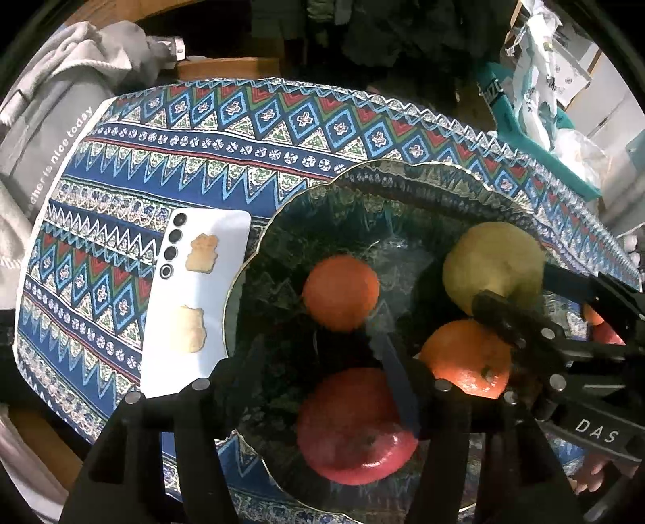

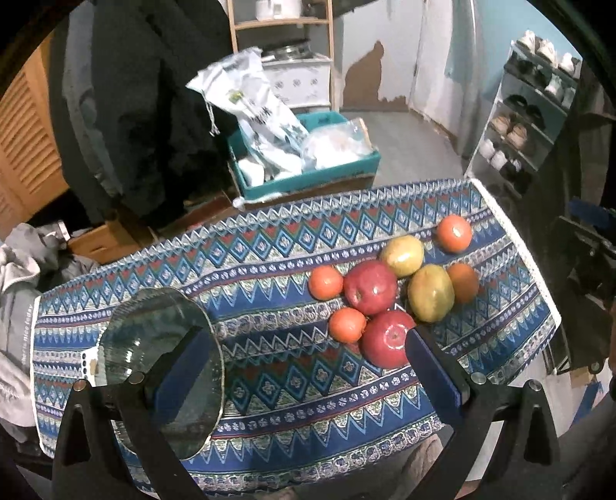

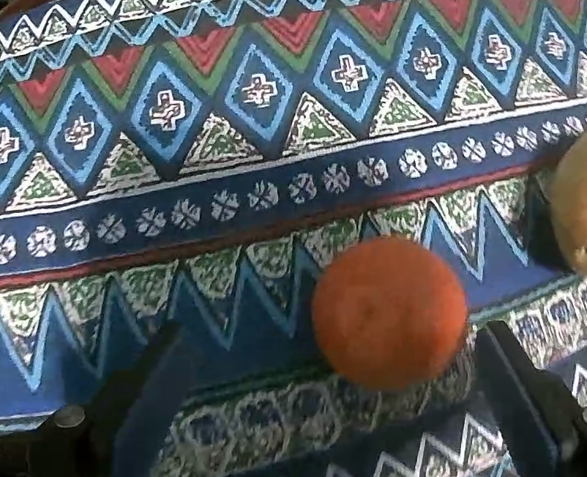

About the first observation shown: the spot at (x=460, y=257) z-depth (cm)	12.5
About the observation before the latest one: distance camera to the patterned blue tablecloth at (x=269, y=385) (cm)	24.9
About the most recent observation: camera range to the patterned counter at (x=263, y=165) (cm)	16.4
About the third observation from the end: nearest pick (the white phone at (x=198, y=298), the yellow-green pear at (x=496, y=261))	yellow-green pear
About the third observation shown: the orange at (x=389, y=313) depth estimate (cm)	11.8
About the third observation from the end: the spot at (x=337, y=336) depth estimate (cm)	17.1
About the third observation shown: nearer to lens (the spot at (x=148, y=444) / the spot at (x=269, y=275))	spot at (x=148, y=444)
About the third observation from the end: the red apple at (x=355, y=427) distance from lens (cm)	9.5
